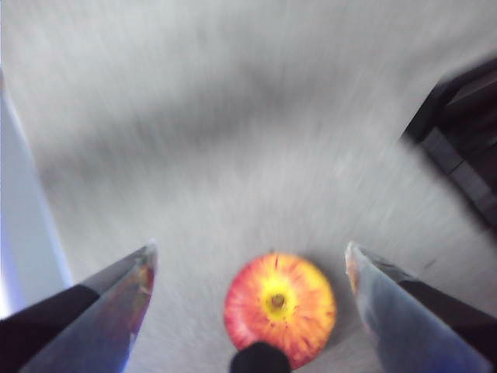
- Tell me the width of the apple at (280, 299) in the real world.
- Around 6.5 cm across.
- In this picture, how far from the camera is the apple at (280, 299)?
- I'd estimate 20.4 cm.
